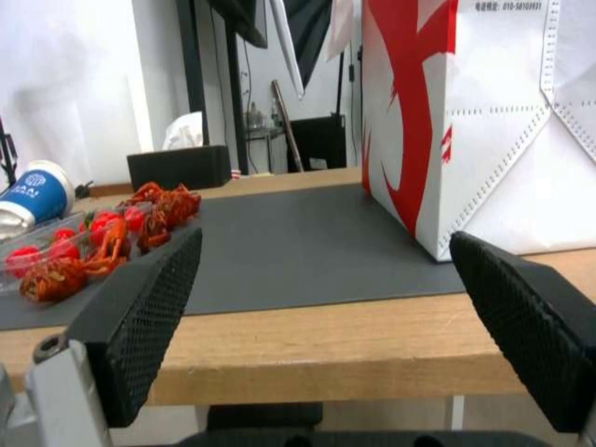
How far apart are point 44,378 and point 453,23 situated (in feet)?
0.920

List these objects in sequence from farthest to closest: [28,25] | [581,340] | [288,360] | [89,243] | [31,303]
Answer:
[28,25], [89,243], [31,303], [288,360], [581,340]

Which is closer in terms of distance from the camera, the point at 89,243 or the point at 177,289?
the point at 177,289

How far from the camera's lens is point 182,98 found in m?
1.012

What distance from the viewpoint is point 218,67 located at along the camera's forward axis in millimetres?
1228

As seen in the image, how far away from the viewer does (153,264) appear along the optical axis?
94mm

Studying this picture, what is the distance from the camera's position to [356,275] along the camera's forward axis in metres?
0.271

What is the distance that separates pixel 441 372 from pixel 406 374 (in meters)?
0.020

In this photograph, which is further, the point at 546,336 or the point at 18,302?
the point at 18,302

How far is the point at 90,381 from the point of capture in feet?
0.224

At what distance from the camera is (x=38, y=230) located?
385mm

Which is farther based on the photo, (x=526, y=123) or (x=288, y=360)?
(x=526, y=123)

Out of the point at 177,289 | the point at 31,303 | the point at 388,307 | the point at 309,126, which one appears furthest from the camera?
the point at 309,126

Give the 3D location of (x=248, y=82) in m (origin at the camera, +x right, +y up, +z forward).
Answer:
(-0.444, 0.928, 2.662)

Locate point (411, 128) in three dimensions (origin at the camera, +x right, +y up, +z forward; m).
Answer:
(0.113, 0.070, 0.298)

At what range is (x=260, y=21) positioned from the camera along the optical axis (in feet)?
4.614

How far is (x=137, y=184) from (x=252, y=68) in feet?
7.199

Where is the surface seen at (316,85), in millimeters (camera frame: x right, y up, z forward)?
(172, 938, 2739)

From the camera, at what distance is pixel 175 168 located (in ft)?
2.454

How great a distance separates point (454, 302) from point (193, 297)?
0.216m

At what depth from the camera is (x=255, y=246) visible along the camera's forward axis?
36.2 centimetres

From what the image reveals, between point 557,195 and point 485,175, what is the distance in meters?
0.067

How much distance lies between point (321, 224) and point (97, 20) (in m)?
0.790
